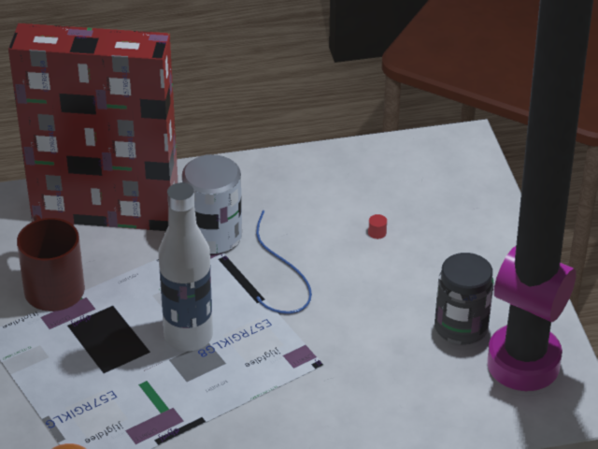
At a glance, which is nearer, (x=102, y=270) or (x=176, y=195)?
(x=176, y=195)

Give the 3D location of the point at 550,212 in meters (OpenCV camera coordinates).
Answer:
(0.270, -0.013, 1.801)

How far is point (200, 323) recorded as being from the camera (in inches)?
78.69

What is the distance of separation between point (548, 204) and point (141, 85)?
20.88 inches

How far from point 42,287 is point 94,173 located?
0.171 meters

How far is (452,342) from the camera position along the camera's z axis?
2031 mm

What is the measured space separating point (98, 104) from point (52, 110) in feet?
0.197

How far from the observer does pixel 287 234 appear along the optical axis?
217.9 centimetres

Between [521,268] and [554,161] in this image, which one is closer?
[554,161]

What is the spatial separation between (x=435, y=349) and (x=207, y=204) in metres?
0.334

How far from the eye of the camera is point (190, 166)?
2105mm

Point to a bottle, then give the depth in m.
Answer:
(185, 275), 1.938 m

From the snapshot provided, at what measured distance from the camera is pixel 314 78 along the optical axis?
3639 mm

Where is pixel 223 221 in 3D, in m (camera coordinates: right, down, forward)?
(-0.095, -0.004, 2.110)

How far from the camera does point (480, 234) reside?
2.182 metres

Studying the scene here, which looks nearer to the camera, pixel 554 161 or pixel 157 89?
pixel 554 161

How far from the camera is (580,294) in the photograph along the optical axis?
3159mm

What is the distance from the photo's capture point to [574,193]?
3.369 meters
